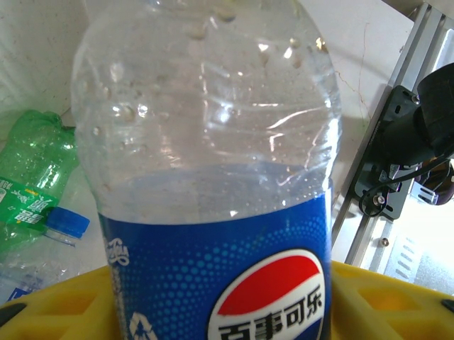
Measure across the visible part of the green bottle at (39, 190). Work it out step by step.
Real span ≈ 11.1 cm
Edge pixels: (39, 112), (39, 236)
Apparent span = 236 − 112 = 124 px
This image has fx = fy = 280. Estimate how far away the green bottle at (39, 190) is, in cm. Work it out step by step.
Distance = focal length × real span ÷ apparent span = 280 × 11.1 ÷ 124 = 25.1 cm
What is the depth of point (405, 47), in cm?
44.6
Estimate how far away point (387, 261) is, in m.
0.329
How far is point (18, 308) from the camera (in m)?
0.062
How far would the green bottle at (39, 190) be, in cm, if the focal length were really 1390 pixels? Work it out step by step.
Distance = focal length × real span ÷ apparent span = 1390 × 11.1 ÷ 124 = 124.4 cm
